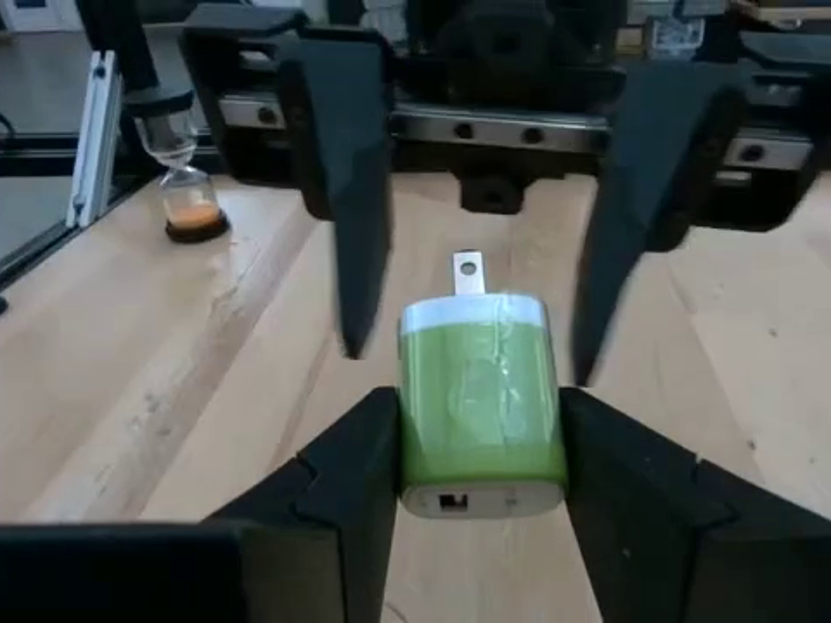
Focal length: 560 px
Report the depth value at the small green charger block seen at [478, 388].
3.8 inches.
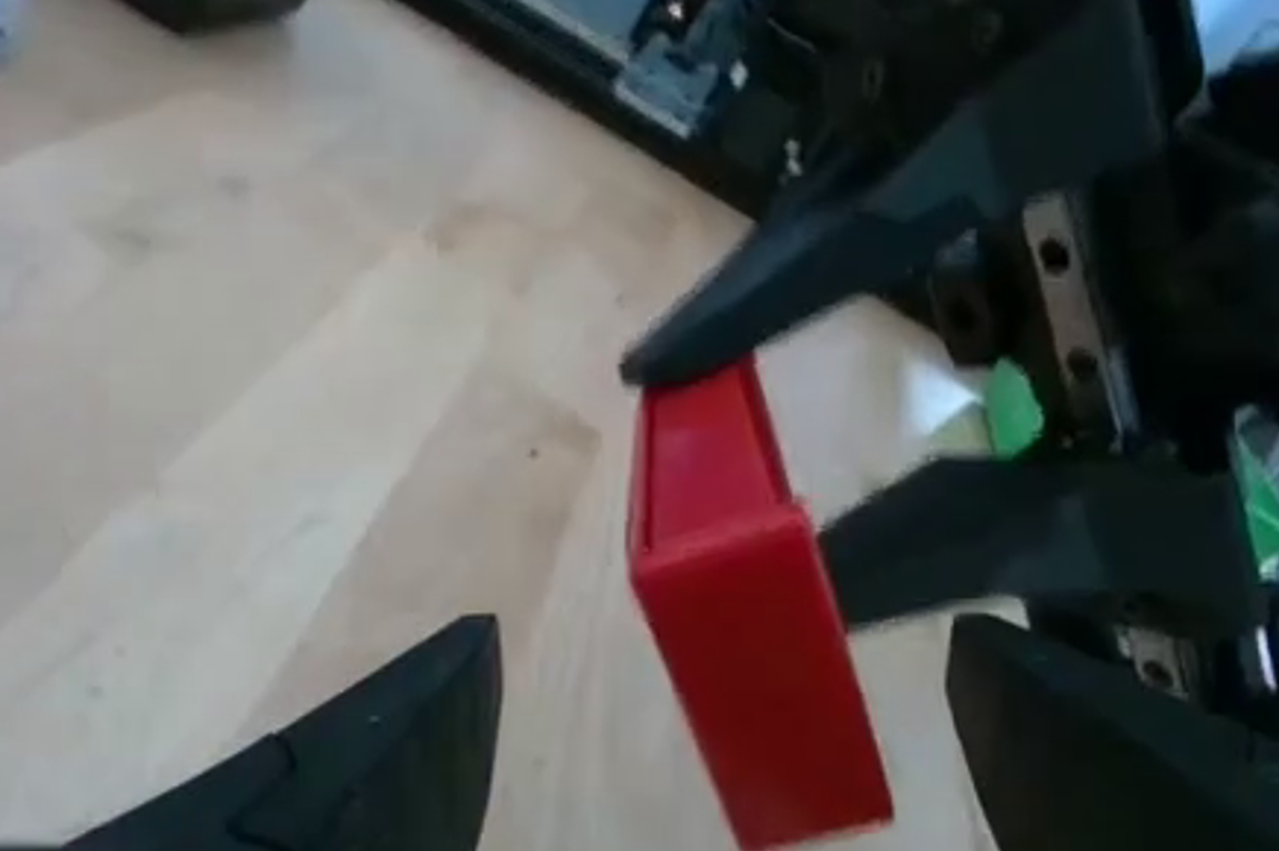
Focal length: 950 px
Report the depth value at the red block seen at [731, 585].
2.8 inches.
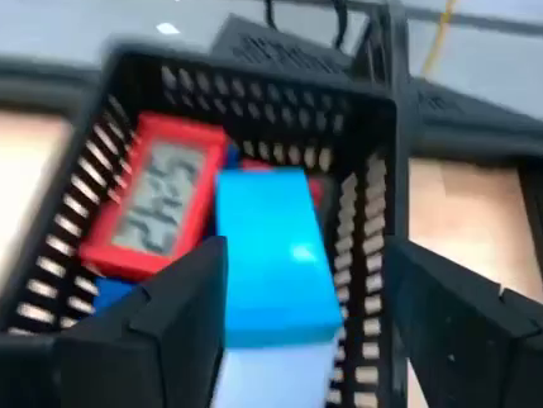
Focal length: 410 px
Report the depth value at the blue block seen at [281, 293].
5.5 inches.
